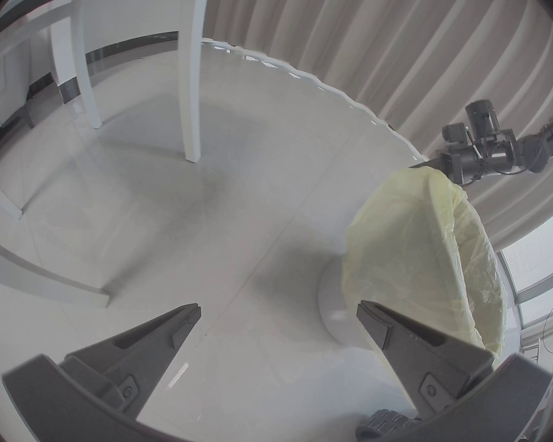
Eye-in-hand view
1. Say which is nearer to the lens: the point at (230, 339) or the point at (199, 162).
point at (230, 339)
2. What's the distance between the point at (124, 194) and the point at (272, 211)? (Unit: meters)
0.312
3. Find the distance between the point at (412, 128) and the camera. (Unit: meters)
0.874
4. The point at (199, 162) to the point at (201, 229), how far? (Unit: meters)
0.172
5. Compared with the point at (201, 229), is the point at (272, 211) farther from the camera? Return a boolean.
true
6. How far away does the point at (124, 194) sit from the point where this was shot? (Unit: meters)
0.273
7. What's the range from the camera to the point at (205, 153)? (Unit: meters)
0.383
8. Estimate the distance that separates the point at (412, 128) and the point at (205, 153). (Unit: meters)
1.269
